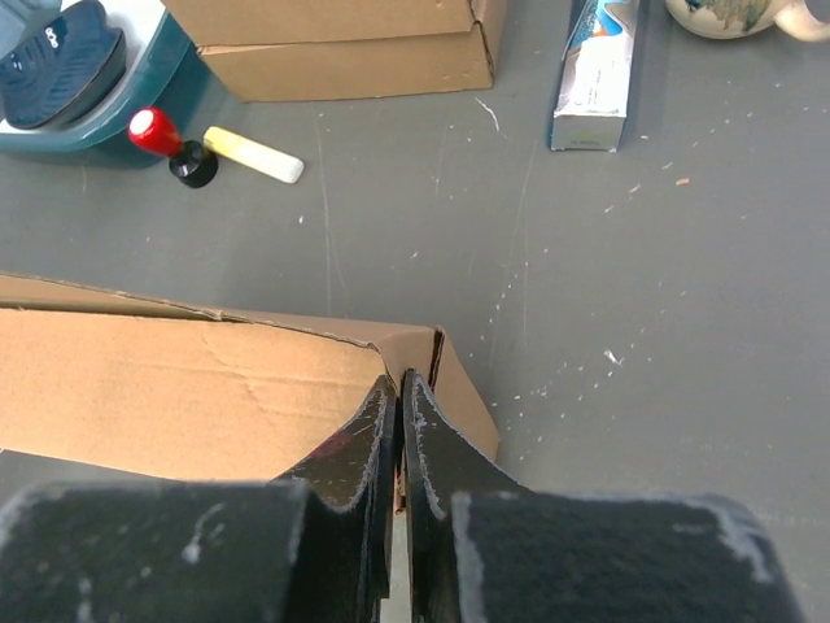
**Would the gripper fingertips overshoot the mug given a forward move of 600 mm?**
Yes.

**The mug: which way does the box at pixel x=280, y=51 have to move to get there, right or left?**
Right.

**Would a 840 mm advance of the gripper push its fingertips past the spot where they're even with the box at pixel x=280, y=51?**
Yes.

